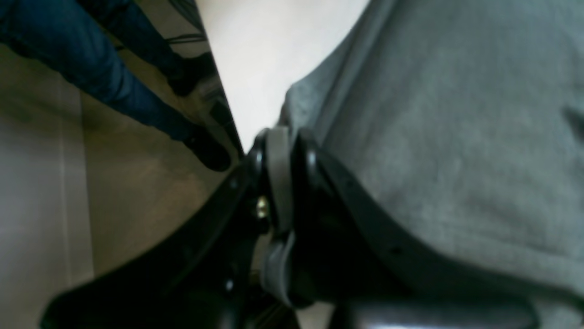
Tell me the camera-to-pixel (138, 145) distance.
The camera is 107.9 cm from pixel (138, 145).
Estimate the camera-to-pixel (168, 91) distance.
104.2 cm, roughly.
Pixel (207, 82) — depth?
It's 101.0 cm away.
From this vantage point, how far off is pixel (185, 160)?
101.0 cm or so.
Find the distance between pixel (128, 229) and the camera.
Looks like 100.1 cm.
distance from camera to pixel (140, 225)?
It's 99.3 cm away.
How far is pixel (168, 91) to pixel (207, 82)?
Estimated: 18.0 cm.
